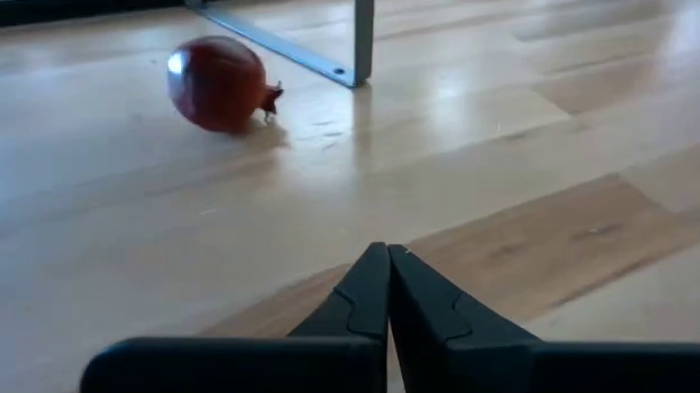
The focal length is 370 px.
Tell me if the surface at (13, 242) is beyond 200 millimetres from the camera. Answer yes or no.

no

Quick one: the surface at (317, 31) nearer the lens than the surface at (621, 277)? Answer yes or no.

no

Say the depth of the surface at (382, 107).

That's 215 millimetres.

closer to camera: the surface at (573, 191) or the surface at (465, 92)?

The surface at (573, 191), I think.

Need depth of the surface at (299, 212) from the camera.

156 millimetres from the camera.

